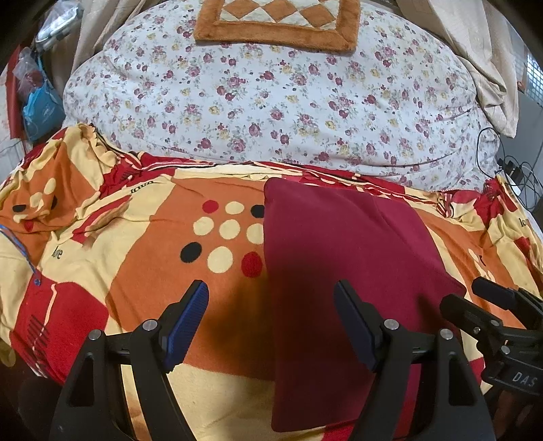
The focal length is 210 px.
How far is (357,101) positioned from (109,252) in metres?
0.580

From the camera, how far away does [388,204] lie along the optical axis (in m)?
0.233

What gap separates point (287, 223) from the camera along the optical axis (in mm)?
203

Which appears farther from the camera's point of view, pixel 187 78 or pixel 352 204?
pixel 187 78

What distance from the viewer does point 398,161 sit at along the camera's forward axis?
417mm

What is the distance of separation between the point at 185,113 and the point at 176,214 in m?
0.275

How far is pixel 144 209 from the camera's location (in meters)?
0.288

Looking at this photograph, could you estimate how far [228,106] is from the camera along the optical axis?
40.1 cm

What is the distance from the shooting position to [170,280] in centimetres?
20.6

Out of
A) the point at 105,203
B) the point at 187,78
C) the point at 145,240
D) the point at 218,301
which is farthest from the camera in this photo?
the point at 187,78

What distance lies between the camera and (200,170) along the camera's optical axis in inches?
16.33

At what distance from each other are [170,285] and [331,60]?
21.95 inches

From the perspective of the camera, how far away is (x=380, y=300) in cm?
14.2

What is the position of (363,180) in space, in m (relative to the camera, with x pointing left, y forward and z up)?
(-0.205, 0.428, 0.106)

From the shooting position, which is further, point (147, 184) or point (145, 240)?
point (147, 184)

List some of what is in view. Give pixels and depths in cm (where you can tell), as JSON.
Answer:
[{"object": "bedspread", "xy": [135, 271], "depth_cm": 20.7}, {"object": "orange-bordered checked mat", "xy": [278, 24]}, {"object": "maroon garment", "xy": [339, 271], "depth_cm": 15.9}, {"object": "floral quilt", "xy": [271, 101], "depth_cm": 40.3}]

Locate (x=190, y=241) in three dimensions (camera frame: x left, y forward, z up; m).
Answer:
(0.103, 0.250, -0.018)

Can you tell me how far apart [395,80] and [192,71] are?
20.26 inches
